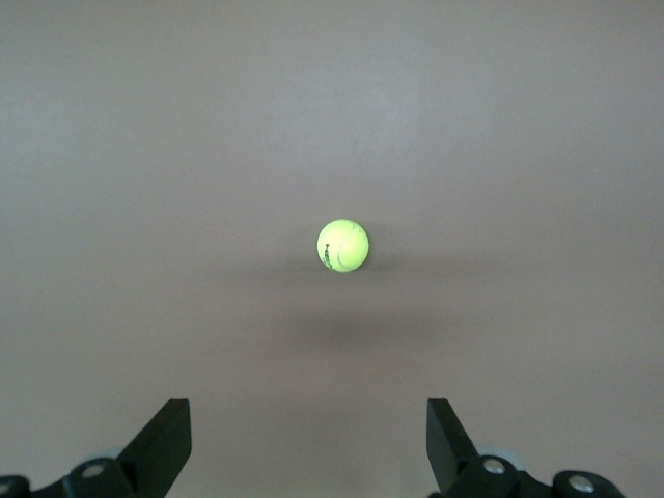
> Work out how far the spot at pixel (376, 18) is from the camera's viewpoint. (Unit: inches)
About 19.4 inches.
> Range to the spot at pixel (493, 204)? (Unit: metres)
Looks like 0.521 metres.
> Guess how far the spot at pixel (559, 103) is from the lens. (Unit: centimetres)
I'd say 49.2 centimetres.
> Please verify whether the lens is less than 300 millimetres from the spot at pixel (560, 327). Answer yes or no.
no
